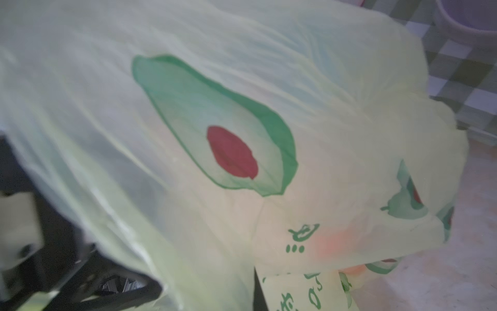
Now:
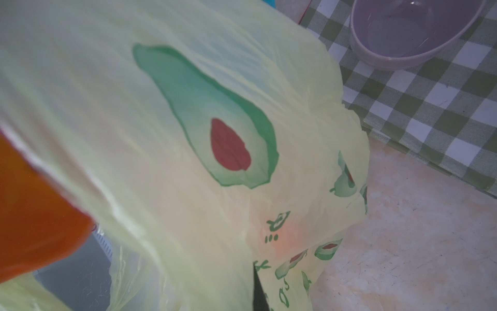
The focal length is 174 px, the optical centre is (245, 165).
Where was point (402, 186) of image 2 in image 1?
out of view
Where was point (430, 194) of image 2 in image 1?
out of view
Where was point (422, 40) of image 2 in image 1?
out of view
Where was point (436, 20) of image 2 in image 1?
out of view
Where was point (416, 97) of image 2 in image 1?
out of view
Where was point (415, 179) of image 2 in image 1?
out of view
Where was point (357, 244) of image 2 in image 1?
[442, 271]
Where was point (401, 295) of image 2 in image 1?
out of view
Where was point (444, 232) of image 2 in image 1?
out of view
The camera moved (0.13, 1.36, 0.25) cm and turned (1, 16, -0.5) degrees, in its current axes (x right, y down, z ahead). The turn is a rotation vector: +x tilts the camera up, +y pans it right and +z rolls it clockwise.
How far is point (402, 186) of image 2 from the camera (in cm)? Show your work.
In image 1: out of view, so can't triangulate
Estimated depth: about 24.1 cm
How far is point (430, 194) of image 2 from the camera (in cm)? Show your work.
In image 1: out of view, so can't triangulate
Estimated depth: about 22.9 cm
